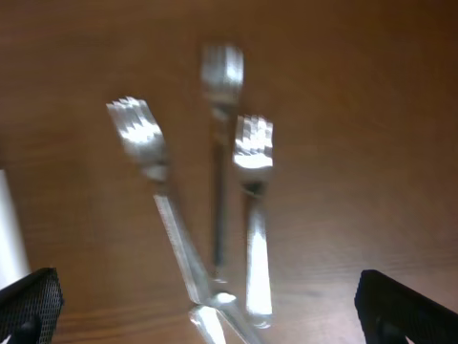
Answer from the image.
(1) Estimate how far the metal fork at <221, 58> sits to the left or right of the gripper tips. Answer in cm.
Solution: Right: 1.3 cm
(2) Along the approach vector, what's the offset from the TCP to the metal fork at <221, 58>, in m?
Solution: 0.214 m
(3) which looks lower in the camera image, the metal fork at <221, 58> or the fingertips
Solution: The fingertips
